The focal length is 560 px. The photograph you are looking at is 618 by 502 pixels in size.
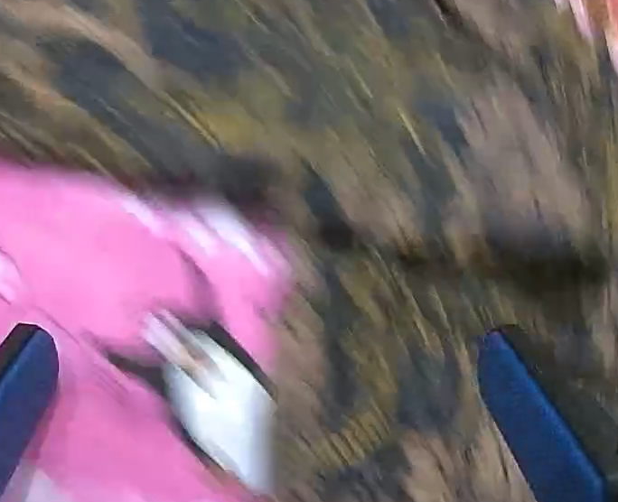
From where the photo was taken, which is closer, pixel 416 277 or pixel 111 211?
pixel 111 211

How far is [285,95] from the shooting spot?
19.7cm

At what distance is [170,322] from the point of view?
5.68 inches

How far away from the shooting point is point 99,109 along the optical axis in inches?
6.04

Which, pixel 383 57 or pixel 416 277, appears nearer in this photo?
pixel 416 277

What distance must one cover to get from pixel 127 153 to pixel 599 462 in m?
0.140

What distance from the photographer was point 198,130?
0.554 feet

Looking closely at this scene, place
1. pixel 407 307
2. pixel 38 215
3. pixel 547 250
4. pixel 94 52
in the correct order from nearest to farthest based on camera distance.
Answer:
pixel 38 215, pixel 94 52, pixel 407 307, pixel 547 250

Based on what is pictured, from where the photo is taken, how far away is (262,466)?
0.140 metres

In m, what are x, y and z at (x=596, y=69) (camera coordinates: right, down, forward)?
(0.224, -0.131, 0.368)

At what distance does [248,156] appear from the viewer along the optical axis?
0.173 meters

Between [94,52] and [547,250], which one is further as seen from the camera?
[547,250]

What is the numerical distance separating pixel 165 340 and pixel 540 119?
9.21 inches

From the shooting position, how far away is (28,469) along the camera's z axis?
0.346 feet

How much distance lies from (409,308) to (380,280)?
0.047ft

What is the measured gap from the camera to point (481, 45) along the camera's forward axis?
0.287 metres

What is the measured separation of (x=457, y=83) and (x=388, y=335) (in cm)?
13.7

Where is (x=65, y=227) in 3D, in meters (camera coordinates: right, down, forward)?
(-0.064, -0.005, 0.137)

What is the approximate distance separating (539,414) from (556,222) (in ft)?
0.542

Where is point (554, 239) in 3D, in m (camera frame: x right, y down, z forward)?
(0.107, -0.002, 0.226)

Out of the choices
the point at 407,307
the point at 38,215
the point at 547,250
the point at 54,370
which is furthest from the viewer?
the point at 547,250

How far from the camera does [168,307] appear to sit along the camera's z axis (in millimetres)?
146

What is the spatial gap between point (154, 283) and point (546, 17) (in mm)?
331
